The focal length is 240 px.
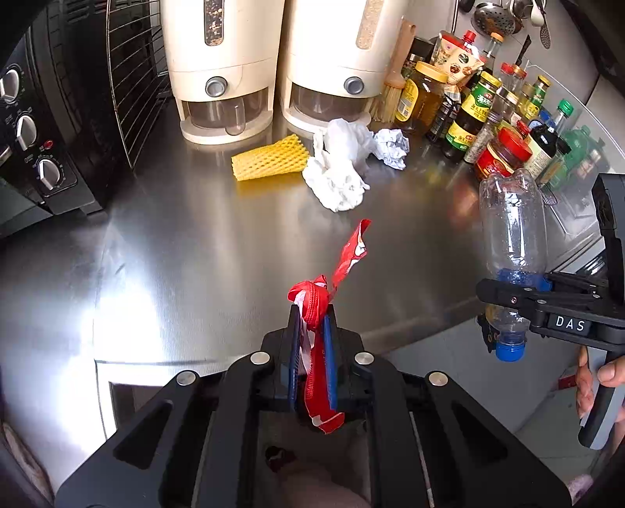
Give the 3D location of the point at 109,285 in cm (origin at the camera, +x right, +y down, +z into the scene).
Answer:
(-20.5, 3.3, 17.7)

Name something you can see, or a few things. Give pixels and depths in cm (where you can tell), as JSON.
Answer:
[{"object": "counter", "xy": [195, 242], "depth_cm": 21.5}, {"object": "yellow foam net", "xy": [270, 158]}, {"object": "black oven", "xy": [35, 137]}, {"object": "red wrapper", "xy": [318, 309], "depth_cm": 9.8}, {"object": "white crumpled tissue", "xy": [340, 168], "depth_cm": 23.7}, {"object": "small paper ball", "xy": [393, 147], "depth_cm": 28.2}]

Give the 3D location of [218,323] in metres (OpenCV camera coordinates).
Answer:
(-0.077, 0.059, 0.181)

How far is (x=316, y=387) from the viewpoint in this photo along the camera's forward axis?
0.094 metres

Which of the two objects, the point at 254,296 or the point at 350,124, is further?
the point at 350,124

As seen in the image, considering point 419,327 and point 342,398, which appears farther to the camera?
point 419,327

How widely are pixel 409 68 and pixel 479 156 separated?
0.657 feet

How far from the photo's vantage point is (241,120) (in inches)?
10.44

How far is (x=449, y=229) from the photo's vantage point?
10.61 inches

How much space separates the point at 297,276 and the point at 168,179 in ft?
0.680

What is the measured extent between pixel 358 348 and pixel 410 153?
0.357 m

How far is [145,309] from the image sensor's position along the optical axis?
174 mm

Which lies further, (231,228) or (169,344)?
(231,228)

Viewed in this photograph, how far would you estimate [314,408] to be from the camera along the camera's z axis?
0.090m

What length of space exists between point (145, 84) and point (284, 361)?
429mm

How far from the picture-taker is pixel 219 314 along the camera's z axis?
7.31 inches

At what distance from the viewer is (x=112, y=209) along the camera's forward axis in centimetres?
22.1

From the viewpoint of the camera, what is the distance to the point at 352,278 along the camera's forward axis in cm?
21.8
